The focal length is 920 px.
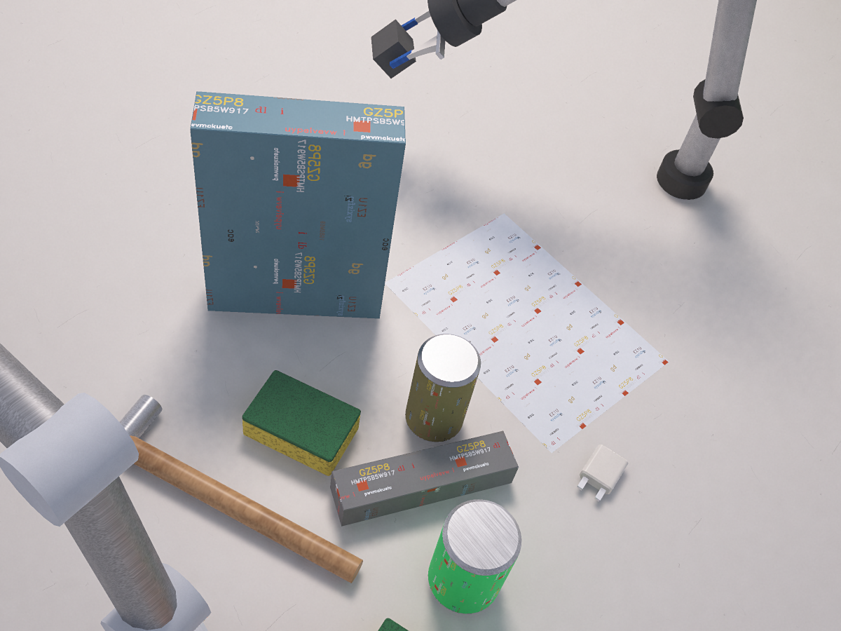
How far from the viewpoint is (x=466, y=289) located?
1161mm

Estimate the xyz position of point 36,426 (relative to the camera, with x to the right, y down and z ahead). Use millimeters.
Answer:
(-247, 71, 594)

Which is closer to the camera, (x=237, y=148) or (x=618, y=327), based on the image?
(x=237, y=148)

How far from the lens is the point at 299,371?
1058 millimetres

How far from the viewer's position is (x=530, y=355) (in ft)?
3.65

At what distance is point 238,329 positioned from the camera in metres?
1.08

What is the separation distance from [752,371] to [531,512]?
0.36 metres

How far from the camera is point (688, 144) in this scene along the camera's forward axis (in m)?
1.26

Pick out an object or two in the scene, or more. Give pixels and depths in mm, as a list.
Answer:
- sponge [301, 422]: 976 mm
- hammer [233, 498]: 929 mm

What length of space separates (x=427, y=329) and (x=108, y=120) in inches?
21.17

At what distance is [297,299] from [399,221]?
207 millimetres

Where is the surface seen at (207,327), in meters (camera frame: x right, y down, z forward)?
(-0.249, 0.014, 1.079)

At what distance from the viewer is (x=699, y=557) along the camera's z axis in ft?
3.22

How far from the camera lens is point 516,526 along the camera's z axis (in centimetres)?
85.7

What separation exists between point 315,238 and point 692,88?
0.77 meters

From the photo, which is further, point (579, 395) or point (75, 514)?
point (579, 395)

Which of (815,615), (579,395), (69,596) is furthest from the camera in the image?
(579,395)

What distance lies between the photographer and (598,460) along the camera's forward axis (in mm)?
1018
